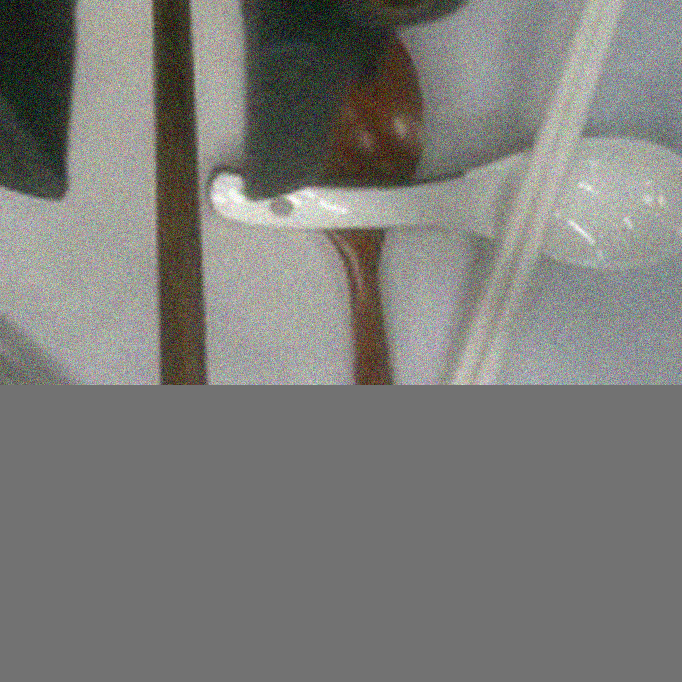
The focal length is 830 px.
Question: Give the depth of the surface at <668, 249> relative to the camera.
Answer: approx. 24.6 cm

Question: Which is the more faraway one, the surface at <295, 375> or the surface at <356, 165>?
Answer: the surface at <295, 375>

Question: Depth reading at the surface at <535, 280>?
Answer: approx. 26.9 cm

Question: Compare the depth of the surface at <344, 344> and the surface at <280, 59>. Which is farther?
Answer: the surface at <344, 344>

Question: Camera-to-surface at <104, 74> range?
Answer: approx. 21.5 cm

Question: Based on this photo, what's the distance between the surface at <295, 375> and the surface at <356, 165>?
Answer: approx. 8.5 cm

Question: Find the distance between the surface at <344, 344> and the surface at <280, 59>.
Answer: approx. 20.5 cm

